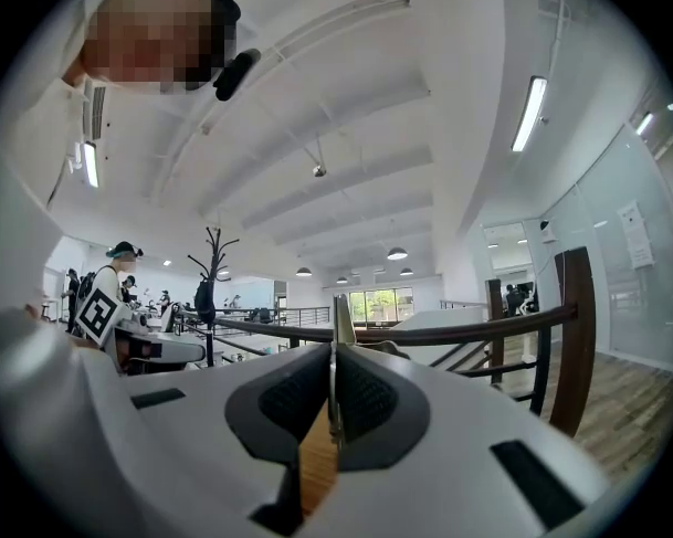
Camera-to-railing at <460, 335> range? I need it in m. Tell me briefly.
The depth at the railing at <460, 335> is 0.64 meters.
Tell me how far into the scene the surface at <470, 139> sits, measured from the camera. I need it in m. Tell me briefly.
The depth at the surface at <470, 139> is 1.03 meters.
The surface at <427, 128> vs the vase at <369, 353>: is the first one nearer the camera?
I can't spot any vase.
